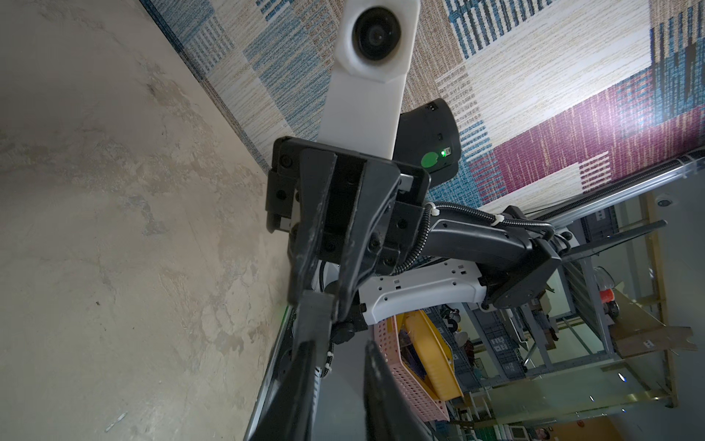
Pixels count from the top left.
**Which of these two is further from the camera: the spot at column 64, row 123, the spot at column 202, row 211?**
the spot at column 202, row 211

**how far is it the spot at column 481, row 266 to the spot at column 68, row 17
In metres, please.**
0.684 metres

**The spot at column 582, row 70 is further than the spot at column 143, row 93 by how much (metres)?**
0.103 metres

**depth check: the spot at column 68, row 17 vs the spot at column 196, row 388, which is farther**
the spot at column 68, row 17

